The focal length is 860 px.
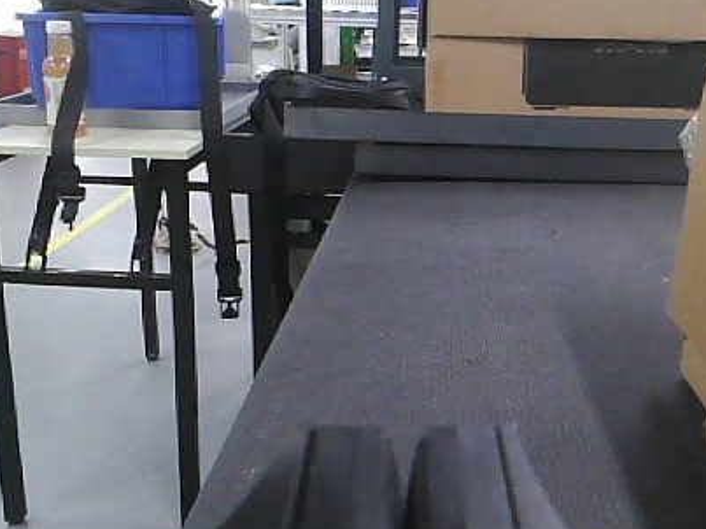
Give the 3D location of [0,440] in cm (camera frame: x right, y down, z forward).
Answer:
(-68.4, 34.2, 173.7)

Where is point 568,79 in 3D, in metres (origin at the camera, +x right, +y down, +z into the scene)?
(0.258, -0.221, 1.016)

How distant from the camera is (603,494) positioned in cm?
42.0

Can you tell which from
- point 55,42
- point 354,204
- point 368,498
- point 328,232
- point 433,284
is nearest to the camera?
point 368,498

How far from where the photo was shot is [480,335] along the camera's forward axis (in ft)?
2.004

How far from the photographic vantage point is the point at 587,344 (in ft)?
1.942

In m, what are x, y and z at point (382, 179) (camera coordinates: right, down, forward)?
(0.038, -0.107, 1.086)

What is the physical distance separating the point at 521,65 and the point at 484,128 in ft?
0.281

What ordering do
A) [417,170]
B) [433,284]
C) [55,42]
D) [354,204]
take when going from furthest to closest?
[55,42] > [417,170] > [354,204] > [433,284]

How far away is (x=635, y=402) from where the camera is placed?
0.509 metres

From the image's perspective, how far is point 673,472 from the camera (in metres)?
0.436

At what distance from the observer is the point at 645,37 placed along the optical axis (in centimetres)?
100.2

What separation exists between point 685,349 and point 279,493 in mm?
484

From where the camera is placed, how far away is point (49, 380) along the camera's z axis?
7.862 ft

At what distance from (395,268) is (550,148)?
1.241ft

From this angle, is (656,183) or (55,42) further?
(55,42)

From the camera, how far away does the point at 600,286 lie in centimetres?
70.0

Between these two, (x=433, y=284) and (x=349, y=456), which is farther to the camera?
(x=433, y=284)

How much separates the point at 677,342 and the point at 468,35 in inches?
20.68

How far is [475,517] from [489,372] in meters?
0.476

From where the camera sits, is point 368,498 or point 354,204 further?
point 354,204

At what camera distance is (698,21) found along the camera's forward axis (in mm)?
1001

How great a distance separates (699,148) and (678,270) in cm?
7.6
